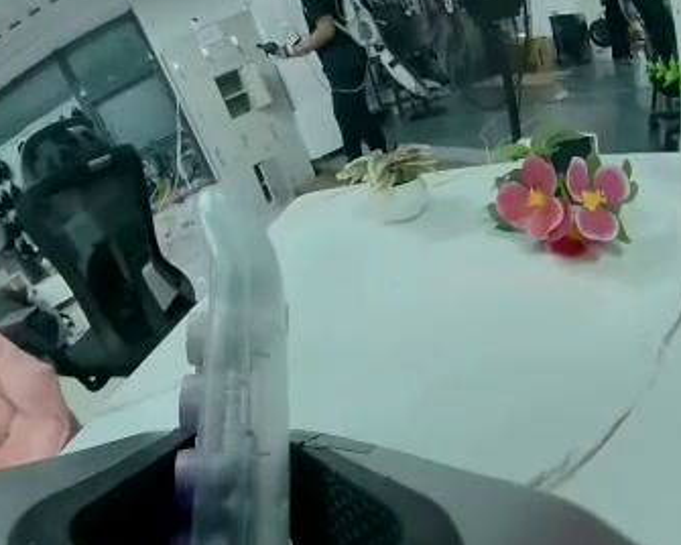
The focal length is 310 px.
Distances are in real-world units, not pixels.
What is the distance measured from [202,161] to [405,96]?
253.0 cm

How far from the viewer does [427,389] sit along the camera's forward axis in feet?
0.606

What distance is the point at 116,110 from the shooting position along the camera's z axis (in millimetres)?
2465

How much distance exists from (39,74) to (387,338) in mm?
4083

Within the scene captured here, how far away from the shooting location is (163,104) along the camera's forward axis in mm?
2692

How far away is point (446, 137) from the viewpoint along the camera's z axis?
7.740 feet

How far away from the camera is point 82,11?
1.735 m

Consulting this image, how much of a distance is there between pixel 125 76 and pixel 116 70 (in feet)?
0.378

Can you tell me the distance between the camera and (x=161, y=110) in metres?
2.703

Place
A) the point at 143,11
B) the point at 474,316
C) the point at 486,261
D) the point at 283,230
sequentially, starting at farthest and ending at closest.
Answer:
1. the point at 143,11
2. the point at 283,230
3. the point at 486,261
4. the point at 474,316

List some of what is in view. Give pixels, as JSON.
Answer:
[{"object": "calculator", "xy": [234, 407]}]

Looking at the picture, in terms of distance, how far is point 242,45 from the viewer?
91.54 inches

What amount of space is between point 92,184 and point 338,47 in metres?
1.733

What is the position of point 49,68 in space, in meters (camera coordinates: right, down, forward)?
(-2.835, -2.271, 1.909)

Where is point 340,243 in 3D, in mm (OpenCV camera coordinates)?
(1, -34, 357)

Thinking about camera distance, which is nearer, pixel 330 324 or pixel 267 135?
pixel 330 324

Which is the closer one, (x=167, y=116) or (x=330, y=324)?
(x=330, y=324)

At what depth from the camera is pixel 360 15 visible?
1628 mm
